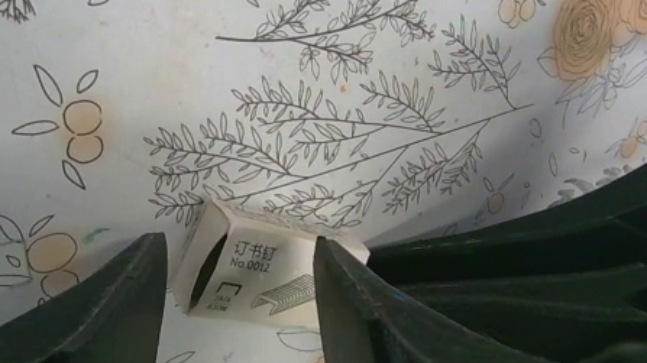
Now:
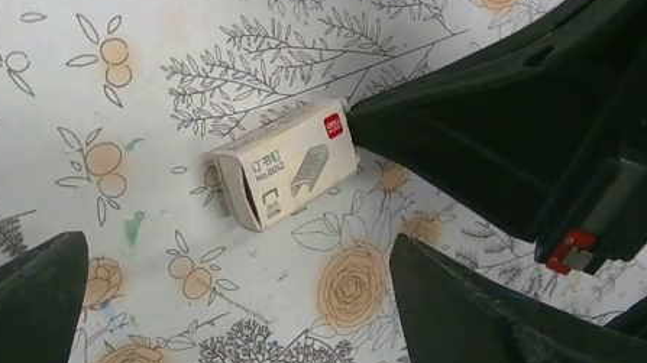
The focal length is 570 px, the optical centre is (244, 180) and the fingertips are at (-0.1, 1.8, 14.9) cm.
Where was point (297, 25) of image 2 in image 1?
[331, 91]
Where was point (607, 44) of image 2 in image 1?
out of view
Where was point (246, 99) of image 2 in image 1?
[250, 181]
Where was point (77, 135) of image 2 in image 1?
[18, 223]
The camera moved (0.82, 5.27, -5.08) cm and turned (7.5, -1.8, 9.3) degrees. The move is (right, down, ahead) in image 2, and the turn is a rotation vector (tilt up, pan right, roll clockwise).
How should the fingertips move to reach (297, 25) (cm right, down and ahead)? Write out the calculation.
Same point in image 1: (331, 91)
Lens distortion: small
With the camera's turn undone = (331, 91) rotated by (-7.5, 1.8, -9.3) degrees = (339, 152)
Shift in y = 152 - 25 = 127 px
Pixels from centre = 152 - 180 = -28 px
Depth = (focal length * move down - pixels from centre * move ahead) / shift = (570 * 5.27 - (-28) * (-5.08)) / 127 = (3003.9 - 142.24) / 127 = 2861.66 / 127 = 22.5 cm
Right of the camera = (x - centre x) * depth / focal length = (297 - 244) * 22.5 / 570 = 2.1 cm
Down from the camera = (y - centre y) * depth / focal length = (25 - 180) * 22.5 / 570 = -6.1 cm
Offset = (right, down, depth) - fingertips = (2.1, -6.1, 22.5) - (-0.1, 1.8, 14.9) = (2.2, -7.9, 7.6) cm
Is that point where the fingertips would close? no
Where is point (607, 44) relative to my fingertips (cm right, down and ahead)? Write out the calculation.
Same point in image 1: out of view, so can't triangulate
Depth ~ 15.3 cm
Right of the camera ~ 9.9 cm
Down from the camera ~ -3.7 cm
Offset = (right, down, depth) - fingertips = (9.9, -3.7, 15.3) - (-0.1, 1.8, 14.9) = (10.0, -5.5, 0.4) cm
Is that point where the fingertips would close? no
